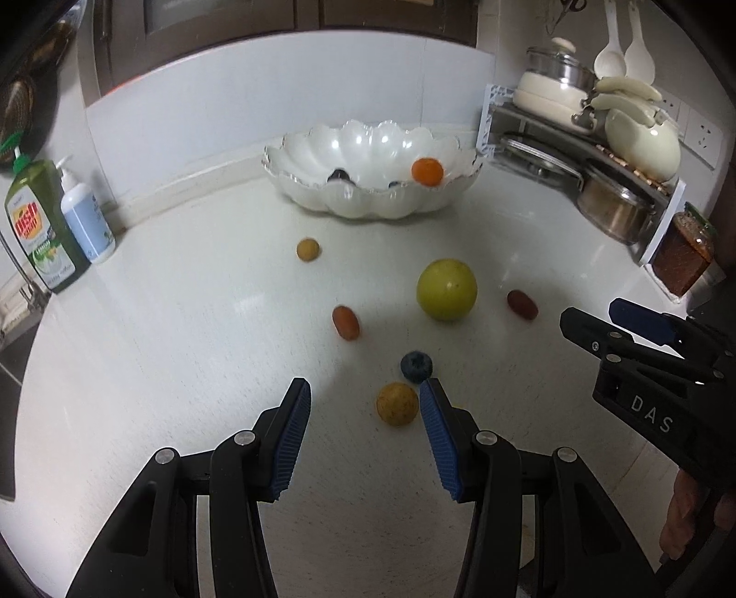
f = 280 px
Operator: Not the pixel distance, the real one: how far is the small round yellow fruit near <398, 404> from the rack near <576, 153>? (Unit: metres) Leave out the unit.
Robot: 0.619
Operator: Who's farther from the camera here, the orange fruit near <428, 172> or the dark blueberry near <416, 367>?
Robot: orange fruit
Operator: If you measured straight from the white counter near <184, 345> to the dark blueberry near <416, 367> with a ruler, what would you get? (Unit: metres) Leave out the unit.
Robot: 0.189
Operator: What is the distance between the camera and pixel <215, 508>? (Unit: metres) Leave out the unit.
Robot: 0.046
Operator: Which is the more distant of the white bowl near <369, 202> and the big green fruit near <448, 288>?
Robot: white bowl
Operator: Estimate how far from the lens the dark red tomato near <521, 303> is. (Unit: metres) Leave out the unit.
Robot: 0.218
